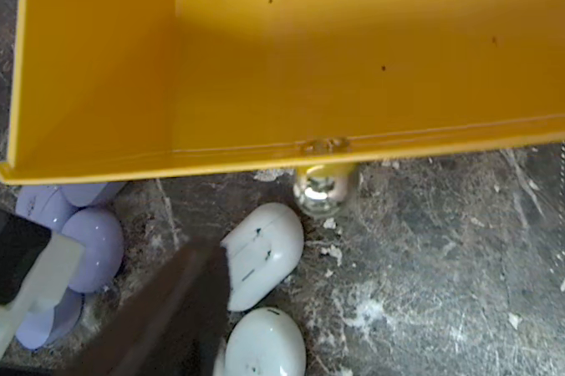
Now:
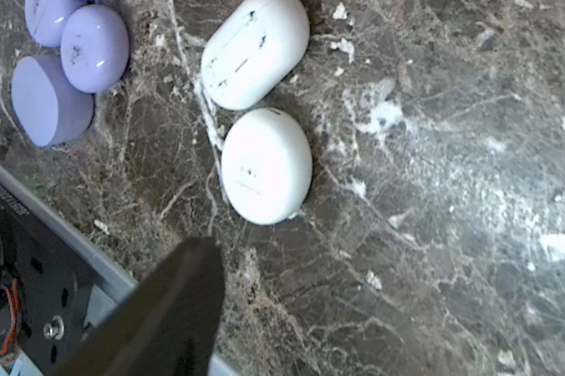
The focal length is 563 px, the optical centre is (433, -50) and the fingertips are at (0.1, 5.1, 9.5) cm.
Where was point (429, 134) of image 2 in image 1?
[406, 328]
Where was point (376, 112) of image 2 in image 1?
[361, 309]
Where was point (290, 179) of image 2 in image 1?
[288, 373]
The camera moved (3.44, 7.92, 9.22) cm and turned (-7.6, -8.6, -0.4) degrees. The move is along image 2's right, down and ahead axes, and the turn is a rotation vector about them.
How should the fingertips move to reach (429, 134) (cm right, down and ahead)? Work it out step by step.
Match in image 1: (406, 328)
Lens distortion: small, but non-square pixels can throw off triangulation
Estimated depth ≈ 24.6 cm
Right of the camera ≈ -0.2 cm
Down from the camera ≈ 7.5 cm
From the fingertips = (right, down, depth) − fingertips = (-0.2, 7.5, 24.6) − (0.1, 5.1, 9.5) = (-0.3, 2.4, 15.1) cm
Would closing now pinch that exact spot? no
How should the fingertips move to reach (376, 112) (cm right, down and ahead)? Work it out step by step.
Match in image 1: (361, 309)
Lens distortion: small, but non-square pixels can throw off triangulation
Estimated depth ≈ 25.9 cm
Right of the camera ≈ -2.6 cm
Down from the camera ≈ 7.0 cm
From the fingertips = (right, down, depth) − fingertips = (-2.6, 7.0, 25.9) − (0.1, 5.1, 9.5) = (-2.7, 1.9, 16.4) cm
Would closing now pinch that exact spot? no
